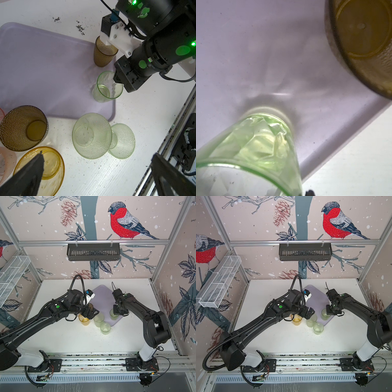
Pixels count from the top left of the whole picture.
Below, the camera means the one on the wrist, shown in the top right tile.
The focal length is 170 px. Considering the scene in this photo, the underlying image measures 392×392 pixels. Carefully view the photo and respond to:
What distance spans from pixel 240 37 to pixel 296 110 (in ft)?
0.24

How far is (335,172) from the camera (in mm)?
166

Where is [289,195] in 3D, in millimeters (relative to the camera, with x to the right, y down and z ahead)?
(-2, 40, 75)

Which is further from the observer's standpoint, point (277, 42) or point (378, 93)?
point (277, 42)

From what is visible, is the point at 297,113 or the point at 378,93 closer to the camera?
the point at 378,93

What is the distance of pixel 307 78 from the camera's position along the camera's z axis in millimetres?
144

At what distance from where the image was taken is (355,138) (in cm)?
15.6

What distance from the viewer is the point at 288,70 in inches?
5.61

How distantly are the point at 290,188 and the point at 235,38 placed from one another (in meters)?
0.11

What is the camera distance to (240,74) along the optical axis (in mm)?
145

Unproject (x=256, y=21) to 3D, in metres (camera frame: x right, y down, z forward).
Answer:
(-0.028, -0.055, 0.134)

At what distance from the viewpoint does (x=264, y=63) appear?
0.14 metres

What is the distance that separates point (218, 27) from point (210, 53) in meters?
0.02

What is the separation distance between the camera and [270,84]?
0.15m

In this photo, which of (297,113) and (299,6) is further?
(297,113)

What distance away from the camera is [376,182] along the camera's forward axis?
16.6 cm

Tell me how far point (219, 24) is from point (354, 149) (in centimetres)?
15.2
